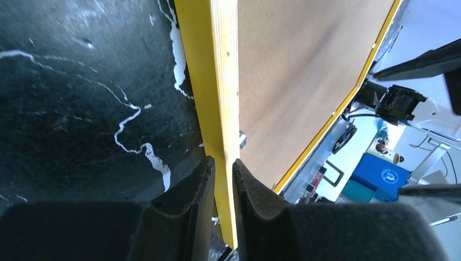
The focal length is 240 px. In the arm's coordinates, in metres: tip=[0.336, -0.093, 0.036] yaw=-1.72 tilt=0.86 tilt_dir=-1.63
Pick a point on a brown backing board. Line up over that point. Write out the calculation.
Brown backing board: at (307, 38)
Where the gripper would land: (220, 159)
Gap right in the picture ≈ 0.120 m
Gap up in the picture ≈ 0.035 m
Picture right, in the arm's axes = (cos(yaw), sin(yaw)) = (cos(-1.72), sin(-1.72)) = (-0.149, -0.989)
Picture up, in the arm's axes = (-sin(yaw), cos(yaw)) = (0.989, -0.149)
Move = gap right · picture right + gap up · picture up = 0.120 · (-0.149, -0.989) + 0.035 · (0.989, -0.149) = (0.017, -0.124) m
Target = tip + move = (0.336, -0.093) + (0.017, -0.124) = (0.353, -0.217) m
Distance to move = √(0.017² + (-0.124)²) = 0.125 m
Lined up already (within 0.02 m)? 0.125 ≥ 0.02, so no
